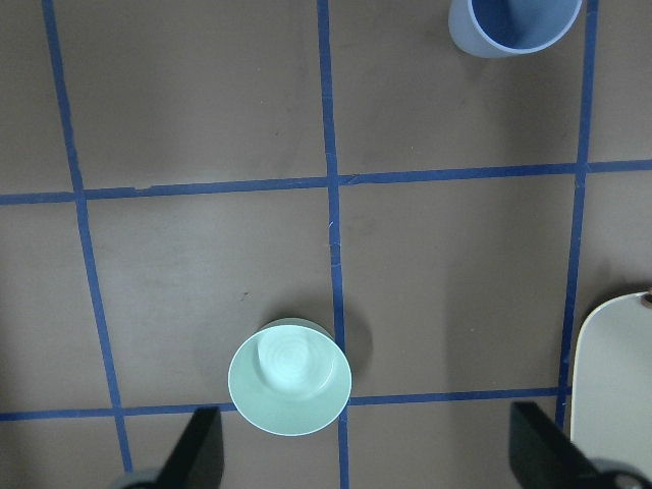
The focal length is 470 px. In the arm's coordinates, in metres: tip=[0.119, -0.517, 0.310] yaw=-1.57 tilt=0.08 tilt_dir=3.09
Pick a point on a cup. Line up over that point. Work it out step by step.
Cup: at (288, 372)
Spot straight below the gripper: (342, 244)
Offset right in the image ≈ -0.058 m
Offset up in the image ≈ -0.139 m
Image right, in the arm's axes = (cos(yaw), sin(yaw)) = (cos(-1.57), sin(-1.57)) = (0.001, -1.000)
Image up, in the arm's axes = (-sin(yaw), cos(yaw)) = (1.000, 0.001)
Move = offset right · image right + offset up · image up = -0.058 · (0.001, -1.000) + (-0.139) · (1.000, 0.001) = (-0.139, 0.058) m
Goal = tip + move = (0.119, -0.517) + (-0.139, 0.058) = (-0.020, -0.459) m
Distance to move = √((-0.139)² + 0.058²) = 0.151 m
Lined up to begin with (within 0.02 m)? 0.151 ≥ 0.02, so no
